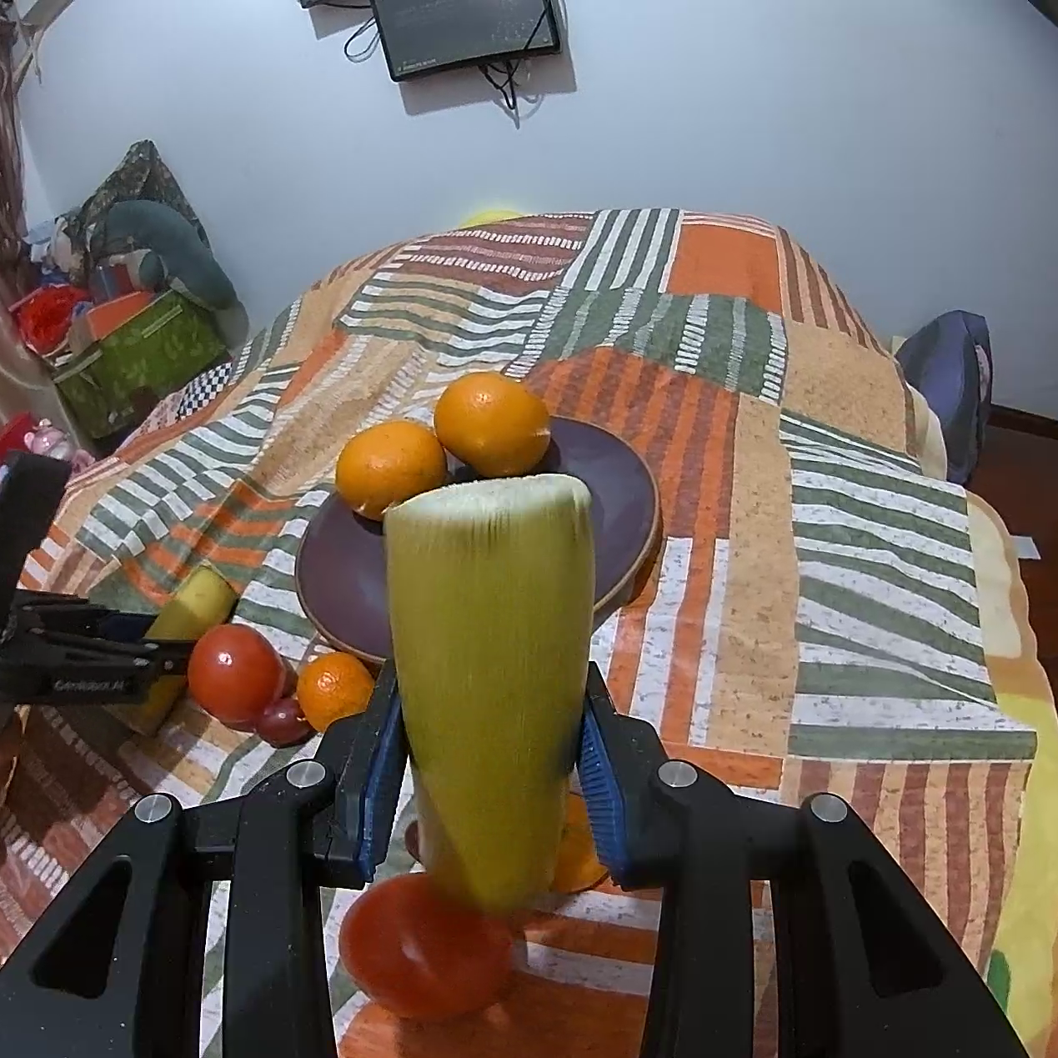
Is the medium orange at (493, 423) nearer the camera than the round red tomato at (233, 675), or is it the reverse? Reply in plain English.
The round red tomato is nearer.
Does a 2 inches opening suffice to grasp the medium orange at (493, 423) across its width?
no
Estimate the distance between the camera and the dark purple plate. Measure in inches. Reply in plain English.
Around 11.0 inches.
